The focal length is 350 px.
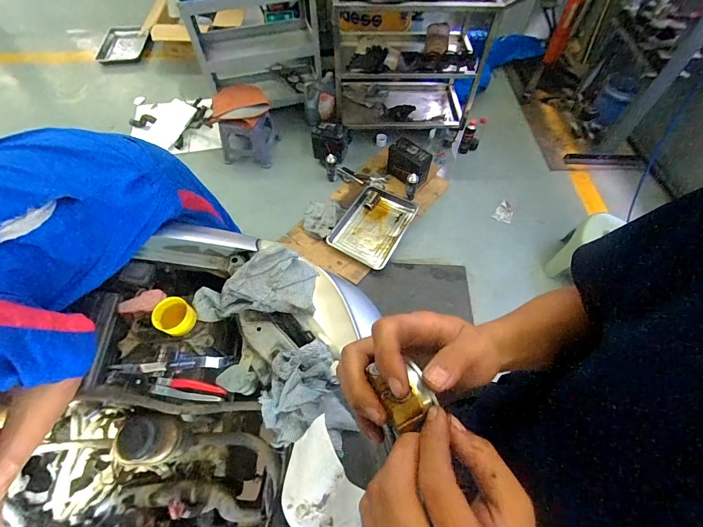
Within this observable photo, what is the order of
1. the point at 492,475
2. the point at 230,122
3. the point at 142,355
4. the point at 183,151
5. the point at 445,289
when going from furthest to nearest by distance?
the point at 183,151, the point at 230,122, the point at 445,289, the point at 142,355, the point at 492,475

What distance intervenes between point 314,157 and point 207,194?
1327 millimetres

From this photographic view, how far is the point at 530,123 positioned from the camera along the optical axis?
8.144 ft

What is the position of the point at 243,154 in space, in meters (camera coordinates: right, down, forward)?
(-0.669, -0.680, 2.168)

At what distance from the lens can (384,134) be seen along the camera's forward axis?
2.21m

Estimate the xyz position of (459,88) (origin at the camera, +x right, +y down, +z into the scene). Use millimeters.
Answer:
(792, -1276, 2489)

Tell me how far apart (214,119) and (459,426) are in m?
2.17

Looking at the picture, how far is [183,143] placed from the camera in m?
2.33

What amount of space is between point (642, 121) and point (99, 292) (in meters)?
2.89

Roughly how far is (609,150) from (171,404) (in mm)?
2836

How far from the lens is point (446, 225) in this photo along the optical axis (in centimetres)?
200.0

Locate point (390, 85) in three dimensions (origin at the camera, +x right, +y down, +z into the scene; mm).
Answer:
(265, -1191, 2283)

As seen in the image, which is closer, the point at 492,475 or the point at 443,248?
the point at 492,475

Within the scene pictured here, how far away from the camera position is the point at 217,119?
197.4 cm

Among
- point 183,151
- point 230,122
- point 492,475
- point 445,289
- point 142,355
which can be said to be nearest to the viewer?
point 492,475

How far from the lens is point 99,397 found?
0.66 m

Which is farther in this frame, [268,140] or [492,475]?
[268,140]

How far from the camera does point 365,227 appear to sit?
1.95 m

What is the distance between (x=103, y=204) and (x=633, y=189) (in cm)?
270.6

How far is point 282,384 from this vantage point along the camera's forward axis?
675 millimetres

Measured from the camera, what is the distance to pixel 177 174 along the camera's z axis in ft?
2.81

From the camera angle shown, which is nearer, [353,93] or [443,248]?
[443,248]

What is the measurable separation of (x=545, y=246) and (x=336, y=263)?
1.23 meters
